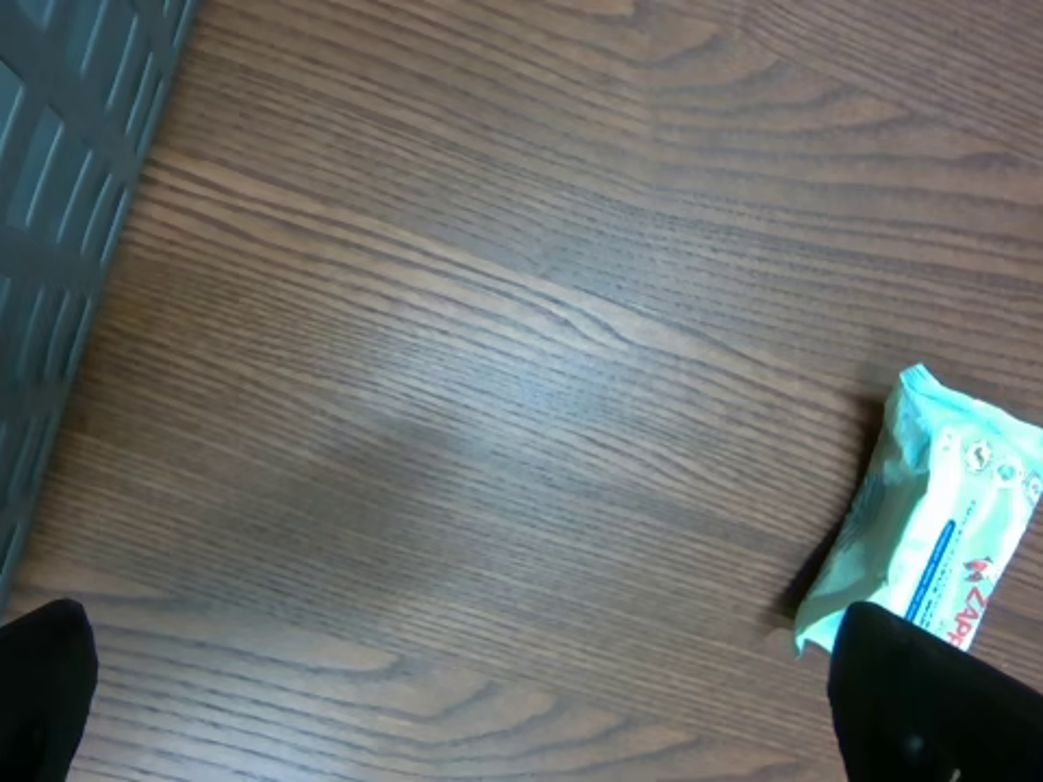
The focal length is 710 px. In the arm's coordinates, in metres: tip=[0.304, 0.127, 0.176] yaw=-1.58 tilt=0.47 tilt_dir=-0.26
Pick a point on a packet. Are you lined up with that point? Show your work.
Packet: at (957, 476)
Going straight down, the gripper lands at: (391, 475)
Gap right in the picture ~ 0.219 m
Gap up in the picture ~ 0.002 m
Picture right, in the arm's axes = (cos(yaw), sin(yaw)) = (cos(-1.58), sin(-1.58)) = (-0.009, -1.000)
Picture up, in the arm's axes = (-sin(yaw), cos(yaw)) = (1.000, -0.009)
Move = gap right * picture right + gap up * picture up = 0.219 * (-0.009, -1.000) + 0.002 * (1.000, -0.009) = (0.000, -0.219) m
Goal = tip + move = (0.304, 0.127) + (0.000, -0.219) = (0.304, -0.092) m
Length of the move = sqrt(0.000**2 + (-0.219)**2) = 0.219 m
Lined up (within 0.02 m)? 0.219 >= 0.02, so no
